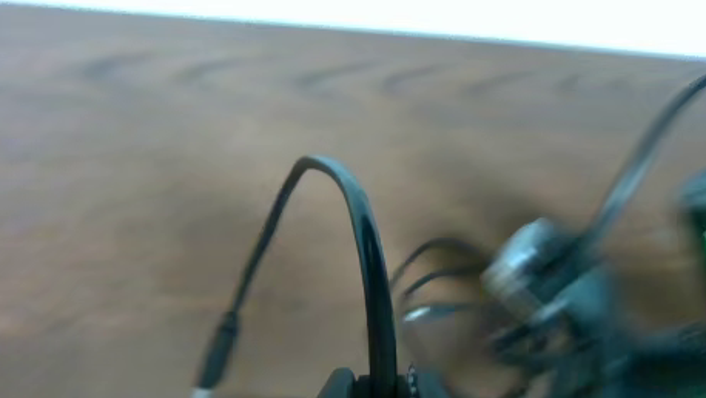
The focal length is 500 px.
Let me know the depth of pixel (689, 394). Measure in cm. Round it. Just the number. 22
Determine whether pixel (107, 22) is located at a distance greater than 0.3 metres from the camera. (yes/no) yes
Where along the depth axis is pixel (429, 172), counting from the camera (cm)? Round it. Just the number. 50
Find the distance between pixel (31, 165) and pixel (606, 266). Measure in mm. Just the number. 518
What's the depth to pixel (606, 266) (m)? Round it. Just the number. 0.47
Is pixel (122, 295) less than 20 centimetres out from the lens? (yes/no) no
